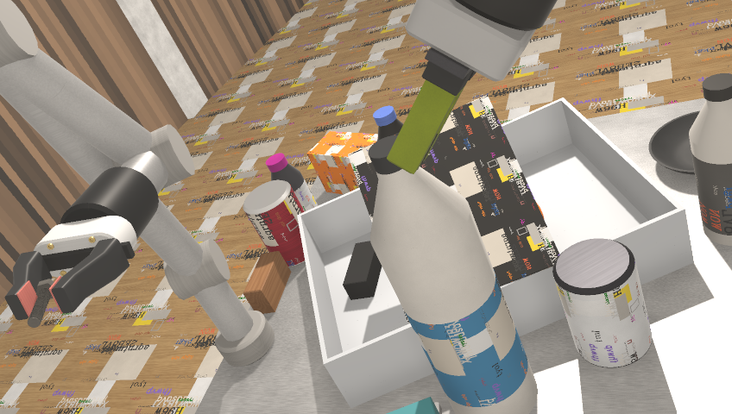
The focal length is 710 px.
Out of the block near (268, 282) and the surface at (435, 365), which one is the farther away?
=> block near (268, 282)
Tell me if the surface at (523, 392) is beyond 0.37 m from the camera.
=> Yep
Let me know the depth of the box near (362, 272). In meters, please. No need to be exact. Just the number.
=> 0.90
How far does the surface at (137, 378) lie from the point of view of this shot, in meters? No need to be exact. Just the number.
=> 2.17
